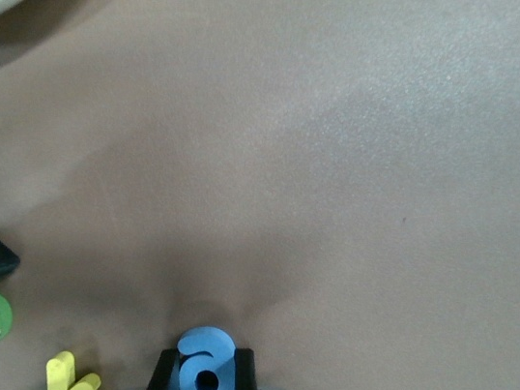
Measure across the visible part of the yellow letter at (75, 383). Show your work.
Real span ≈ 2.2 cm
Edge pixels: (46, 385), (100, 382)
Span in pixels = √((100 − 46)² + (385 − 382)²) = 54 px
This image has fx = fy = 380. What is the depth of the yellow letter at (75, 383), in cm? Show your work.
Distance from the camera = focal length × real span ÷ span in pixels = 380 × 2.2 ÷ 54 = 15.5 cm
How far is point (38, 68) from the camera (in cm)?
15.0
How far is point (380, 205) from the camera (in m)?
0.14
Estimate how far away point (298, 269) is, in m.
0.15
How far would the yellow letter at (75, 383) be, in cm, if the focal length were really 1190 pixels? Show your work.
Distance from the camera = focal length × real span ÷ span in pixels = 1190 × 2.2 ÷ 54 = 48.5 cm
